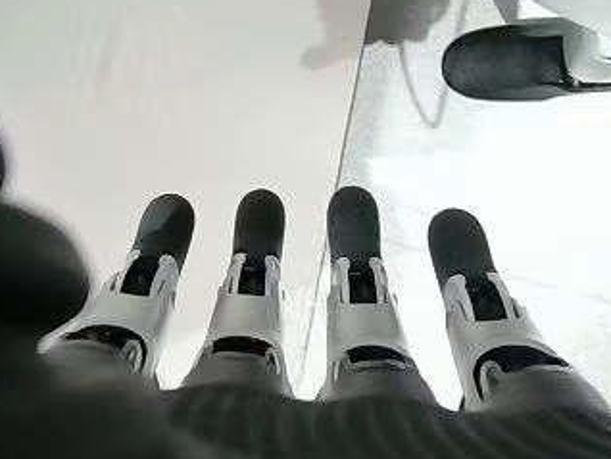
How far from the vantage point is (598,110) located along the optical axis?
1.666 ft

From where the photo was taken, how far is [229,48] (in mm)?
273

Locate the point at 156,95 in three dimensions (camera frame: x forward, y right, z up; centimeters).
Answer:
(22.6, -6.0, 5.4)

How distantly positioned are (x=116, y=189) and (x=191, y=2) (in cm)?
8.4

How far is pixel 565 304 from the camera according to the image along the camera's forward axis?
0.547 m

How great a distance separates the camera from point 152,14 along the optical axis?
0.692 ft

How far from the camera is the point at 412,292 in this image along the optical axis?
58.5 centimetres

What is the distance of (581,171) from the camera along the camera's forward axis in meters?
0.521

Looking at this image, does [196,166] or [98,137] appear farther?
[196,166]

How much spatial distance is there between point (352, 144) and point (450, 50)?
121 mm

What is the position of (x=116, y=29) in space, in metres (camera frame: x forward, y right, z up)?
(0.194, -0.066, 0.070)

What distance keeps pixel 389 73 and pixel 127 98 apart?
376mm

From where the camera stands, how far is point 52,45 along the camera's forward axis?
0.555ft

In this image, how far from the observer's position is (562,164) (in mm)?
523

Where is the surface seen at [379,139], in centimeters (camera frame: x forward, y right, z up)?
(55.7, 7.0, 8.8)

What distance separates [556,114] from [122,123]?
42.4cm

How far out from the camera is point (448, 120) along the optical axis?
539mm

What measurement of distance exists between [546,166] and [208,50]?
37.4 cm

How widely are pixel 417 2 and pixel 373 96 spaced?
0.294 feet
